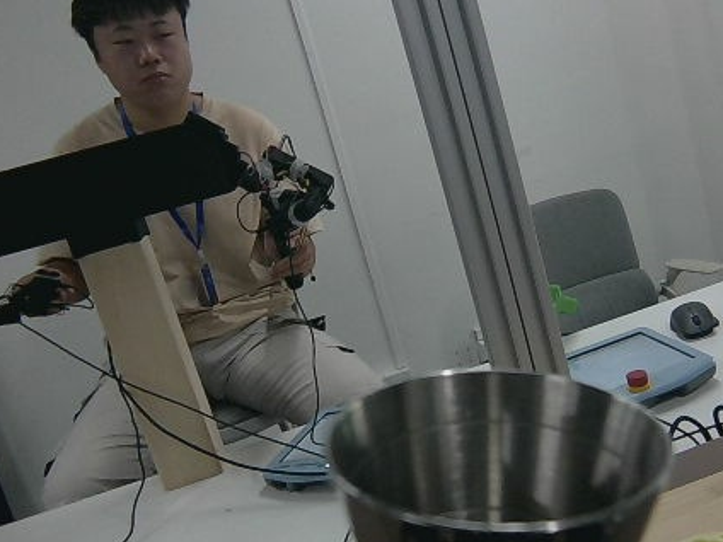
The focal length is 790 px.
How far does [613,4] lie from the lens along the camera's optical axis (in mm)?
2662

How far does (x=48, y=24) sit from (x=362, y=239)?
111.2 centimetres

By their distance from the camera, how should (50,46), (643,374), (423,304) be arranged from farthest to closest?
(423,304), (50,46), (643,374)

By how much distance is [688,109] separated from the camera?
276.1 cm

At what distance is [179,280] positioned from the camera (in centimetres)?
168.7

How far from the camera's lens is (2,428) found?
8.130 feet

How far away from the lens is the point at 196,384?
4.343 ft

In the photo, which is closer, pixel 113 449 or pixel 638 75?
pixel 113 449

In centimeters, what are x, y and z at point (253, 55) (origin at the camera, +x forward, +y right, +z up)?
(247.6, -33.0, 66.2)

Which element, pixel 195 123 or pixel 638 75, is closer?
pixel 195 123

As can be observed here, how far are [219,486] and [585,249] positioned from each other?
128.7cm

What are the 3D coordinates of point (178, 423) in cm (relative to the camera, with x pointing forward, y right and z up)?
(126.1, -28.4, -23.8)

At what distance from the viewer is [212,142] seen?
47.81 inches

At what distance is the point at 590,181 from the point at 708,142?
442 mm

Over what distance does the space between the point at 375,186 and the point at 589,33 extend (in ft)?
2.972

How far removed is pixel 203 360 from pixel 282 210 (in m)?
0.508

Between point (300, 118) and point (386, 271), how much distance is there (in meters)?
0.569

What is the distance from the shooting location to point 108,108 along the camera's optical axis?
1.711 meters

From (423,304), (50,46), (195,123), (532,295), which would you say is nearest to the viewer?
(532,295)

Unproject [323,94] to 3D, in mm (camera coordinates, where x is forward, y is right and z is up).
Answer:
(2516, -119, 555)

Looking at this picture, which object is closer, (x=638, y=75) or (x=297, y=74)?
(x=297, y=74)

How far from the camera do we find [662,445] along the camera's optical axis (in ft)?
0.821

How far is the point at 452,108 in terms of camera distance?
2.046 ft
